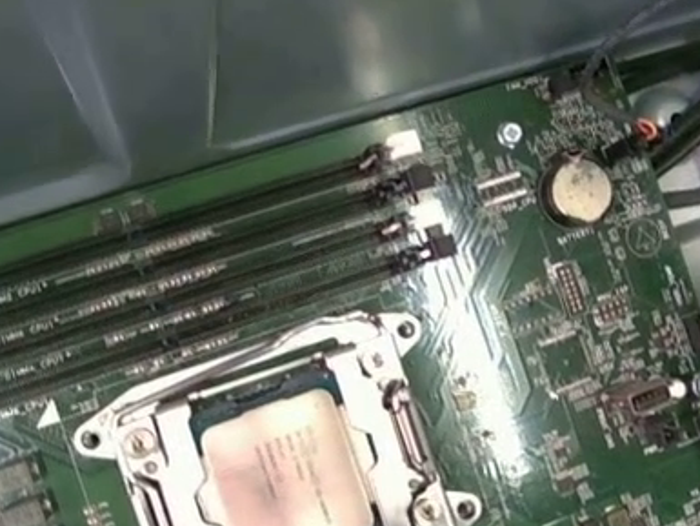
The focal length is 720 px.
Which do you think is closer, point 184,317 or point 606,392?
point 184,317

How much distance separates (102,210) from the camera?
0.200 m

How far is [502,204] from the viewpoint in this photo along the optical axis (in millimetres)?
226

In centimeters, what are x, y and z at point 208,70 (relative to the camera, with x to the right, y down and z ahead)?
(-2.9, -3.9, 14.6)

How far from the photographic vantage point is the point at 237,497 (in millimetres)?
190

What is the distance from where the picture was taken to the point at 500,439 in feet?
0.708

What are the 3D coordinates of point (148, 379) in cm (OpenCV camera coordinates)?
(-5.6, 3.2, 19.7)

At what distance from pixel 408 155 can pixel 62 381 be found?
11.4 cm

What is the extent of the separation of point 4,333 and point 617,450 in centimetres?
18.3

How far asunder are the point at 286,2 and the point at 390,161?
0.266ft

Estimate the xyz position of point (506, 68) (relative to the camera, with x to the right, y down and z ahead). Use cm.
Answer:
(4.7, -5.9, 22.4)

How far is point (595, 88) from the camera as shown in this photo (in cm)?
23.7

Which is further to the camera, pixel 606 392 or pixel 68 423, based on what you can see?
pixel 606 392

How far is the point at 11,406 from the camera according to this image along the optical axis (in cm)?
18.8

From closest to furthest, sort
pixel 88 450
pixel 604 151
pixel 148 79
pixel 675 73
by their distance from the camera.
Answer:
pixel 148 79 < pixel 88 450 < pixel 604 151 < pixel 675 73

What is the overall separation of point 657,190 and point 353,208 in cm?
10.2

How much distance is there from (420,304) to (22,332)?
0.370 feet

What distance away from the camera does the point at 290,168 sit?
210 mm

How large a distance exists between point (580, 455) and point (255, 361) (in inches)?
4.09

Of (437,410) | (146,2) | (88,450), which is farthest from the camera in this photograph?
(437,410)

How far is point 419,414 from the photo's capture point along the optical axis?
211 mm

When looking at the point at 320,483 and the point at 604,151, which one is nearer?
the point at 320,483

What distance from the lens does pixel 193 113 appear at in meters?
0.169
